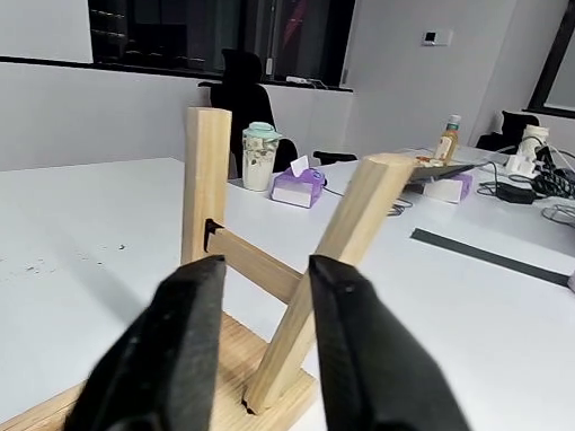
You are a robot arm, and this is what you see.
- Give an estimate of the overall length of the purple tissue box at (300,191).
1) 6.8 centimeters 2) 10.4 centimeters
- 2
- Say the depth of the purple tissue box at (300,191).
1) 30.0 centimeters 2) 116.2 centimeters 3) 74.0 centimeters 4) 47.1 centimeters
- 3
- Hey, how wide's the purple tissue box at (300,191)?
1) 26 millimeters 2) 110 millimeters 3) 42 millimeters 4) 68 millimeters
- 4
